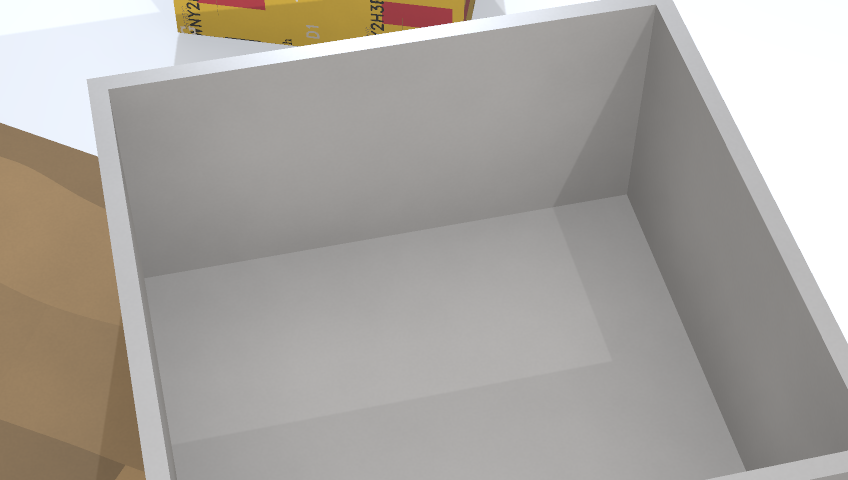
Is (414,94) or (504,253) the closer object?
(414,94)

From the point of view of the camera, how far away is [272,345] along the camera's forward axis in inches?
16.47

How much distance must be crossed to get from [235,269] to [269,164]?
38mm

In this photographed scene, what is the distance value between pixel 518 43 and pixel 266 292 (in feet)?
0.312

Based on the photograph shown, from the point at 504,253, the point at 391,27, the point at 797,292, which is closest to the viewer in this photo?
the point at 797,292

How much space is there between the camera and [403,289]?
43.1cm

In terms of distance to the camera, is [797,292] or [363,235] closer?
[797,292]

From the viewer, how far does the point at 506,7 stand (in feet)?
1.673

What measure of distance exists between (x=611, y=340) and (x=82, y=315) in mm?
139

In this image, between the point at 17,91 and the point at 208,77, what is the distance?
121 millimetres

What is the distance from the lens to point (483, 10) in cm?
50.9

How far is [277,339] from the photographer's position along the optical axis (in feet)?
1.377

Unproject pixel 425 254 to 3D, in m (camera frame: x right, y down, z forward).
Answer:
(0.000, 0.004, 0.439)

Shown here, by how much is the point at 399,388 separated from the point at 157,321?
0.219 feet

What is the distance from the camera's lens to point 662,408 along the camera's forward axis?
1.334 ft

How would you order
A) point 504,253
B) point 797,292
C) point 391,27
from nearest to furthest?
point 797,292, point 504,253, point 391,27

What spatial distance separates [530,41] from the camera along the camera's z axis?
1.314ft

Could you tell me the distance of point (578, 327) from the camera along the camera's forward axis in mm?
423

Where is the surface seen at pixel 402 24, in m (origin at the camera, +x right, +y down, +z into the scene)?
(-0.006, -0.064, 0.483)

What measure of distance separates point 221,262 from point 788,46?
7.49 inches

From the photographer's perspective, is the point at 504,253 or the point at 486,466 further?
the point at 504,253

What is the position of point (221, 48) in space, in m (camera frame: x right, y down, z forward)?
(-0.062, -0.059, 0.496)

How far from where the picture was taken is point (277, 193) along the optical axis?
1.378ft
